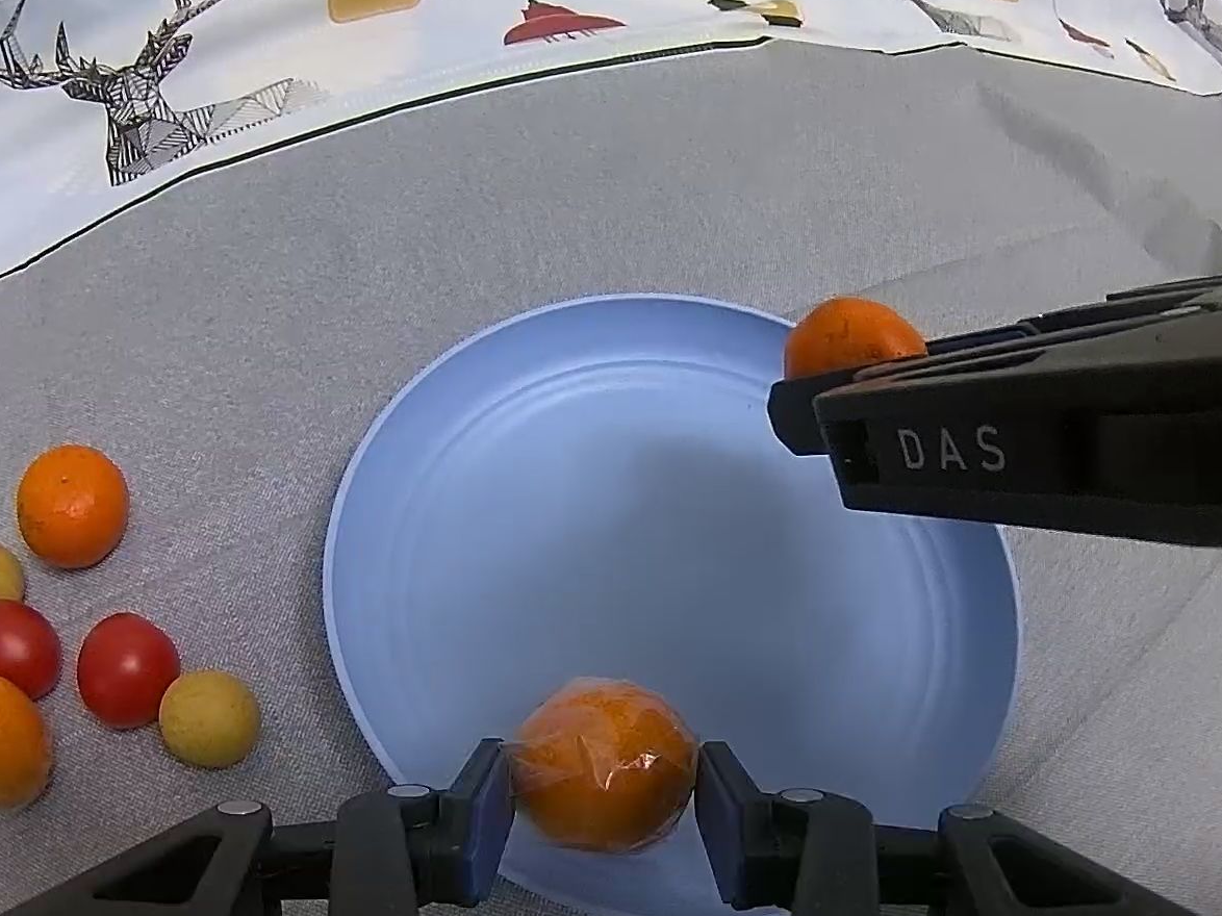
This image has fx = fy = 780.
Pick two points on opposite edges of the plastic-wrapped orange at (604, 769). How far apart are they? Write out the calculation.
Physical span ≈ 3.3 cm
Edges: (541, 706), (664, 829)
Span in pixels = sqrt((664 - 541)^2 + (829 - 706)^2) = 174 px
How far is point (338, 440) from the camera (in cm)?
24.3
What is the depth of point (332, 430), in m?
0.245
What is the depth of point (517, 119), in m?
0.336
